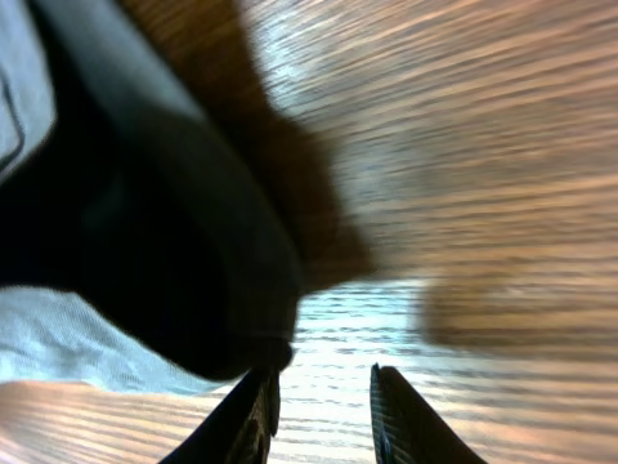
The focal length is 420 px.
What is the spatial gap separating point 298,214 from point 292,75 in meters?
0.033

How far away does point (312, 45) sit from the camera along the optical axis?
87 millimetres

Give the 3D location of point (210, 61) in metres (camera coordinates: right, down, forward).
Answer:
(-0.024, -0.041, 0.102)

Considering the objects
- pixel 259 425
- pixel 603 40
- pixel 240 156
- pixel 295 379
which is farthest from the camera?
pixel 295 379

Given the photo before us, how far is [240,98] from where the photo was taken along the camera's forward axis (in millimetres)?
102

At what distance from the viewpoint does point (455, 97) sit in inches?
3.01

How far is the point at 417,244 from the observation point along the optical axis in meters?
0.092

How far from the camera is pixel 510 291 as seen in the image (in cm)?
8.5

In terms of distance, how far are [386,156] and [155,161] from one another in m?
0.062

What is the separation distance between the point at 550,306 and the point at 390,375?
3.5 centimetres

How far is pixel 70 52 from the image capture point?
110 mm

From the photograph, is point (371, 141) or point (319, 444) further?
point (319, 444)

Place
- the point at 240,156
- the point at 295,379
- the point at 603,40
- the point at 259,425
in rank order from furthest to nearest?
the point at 295,379 → the point at 240,156 → the point at 259,425 → the point at 603,40

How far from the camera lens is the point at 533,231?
78mm

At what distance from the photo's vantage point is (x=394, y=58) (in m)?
0.079

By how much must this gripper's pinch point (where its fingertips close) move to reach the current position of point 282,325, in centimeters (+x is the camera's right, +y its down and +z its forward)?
(-1.1, -0.9, 2.2)

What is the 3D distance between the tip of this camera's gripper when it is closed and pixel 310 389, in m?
0.037

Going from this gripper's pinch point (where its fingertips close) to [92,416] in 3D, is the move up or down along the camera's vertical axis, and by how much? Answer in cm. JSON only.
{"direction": "down", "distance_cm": 6.7}

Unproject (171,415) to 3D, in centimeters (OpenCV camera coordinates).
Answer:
(-5.9, 8.0, 18.3)

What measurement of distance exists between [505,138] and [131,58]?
0.089 m

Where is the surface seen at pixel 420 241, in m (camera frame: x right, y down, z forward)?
(0.025, 0.002, 0.091)

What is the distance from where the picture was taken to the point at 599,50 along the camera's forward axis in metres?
0.063

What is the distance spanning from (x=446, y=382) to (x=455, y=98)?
0.221 ft

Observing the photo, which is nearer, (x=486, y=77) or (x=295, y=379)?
(x=486, y=77)

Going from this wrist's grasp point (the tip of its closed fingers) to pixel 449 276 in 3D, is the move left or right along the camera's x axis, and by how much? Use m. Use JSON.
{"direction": "right", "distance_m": 0.028}

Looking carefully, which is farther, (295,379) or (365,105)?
(295,379)
